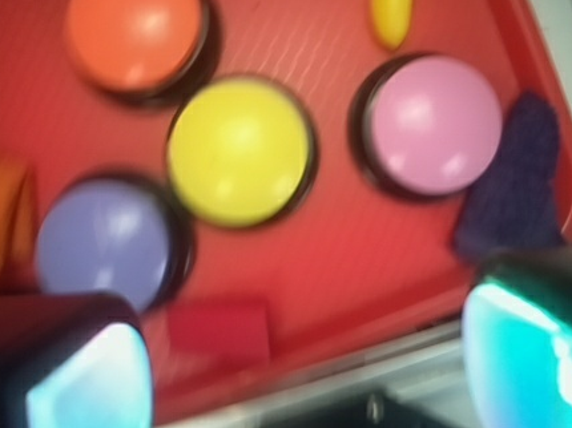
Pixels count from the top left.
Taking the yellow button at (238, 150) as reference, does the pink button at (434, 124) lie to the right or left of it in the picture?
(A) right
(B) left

A

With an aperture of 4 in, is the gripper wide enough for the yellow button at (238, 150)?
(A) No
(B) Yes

B

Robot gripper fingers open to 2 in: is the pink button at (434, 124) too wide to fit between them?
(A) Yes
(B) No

A

